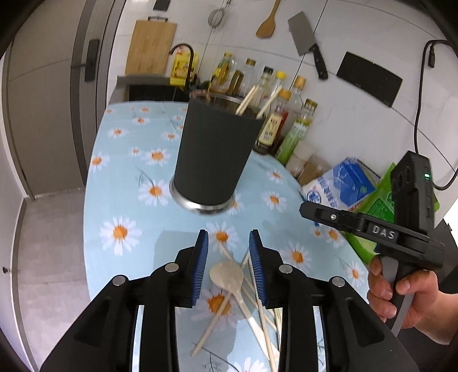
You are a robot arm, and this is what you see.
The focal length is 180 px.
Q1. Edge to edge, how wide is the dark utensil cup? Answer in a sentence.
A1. The real-world width of the dark utensil cup is close to 9.5 cm.

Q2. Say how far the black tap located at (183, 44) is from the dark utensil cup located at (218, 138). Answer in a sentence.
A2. Between the black tap located at (183, 44) and the dark utensil cup located at (218, 138), the distance is 87.1 cm.

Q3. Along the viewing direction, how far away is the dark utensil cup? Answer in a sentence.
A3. The distance from the camera to the dark utensil cup comes out to 20.1 cm.

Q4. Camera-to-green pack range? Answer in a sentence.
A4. The z-distance from the camera to the green pack is 27.8 cm.

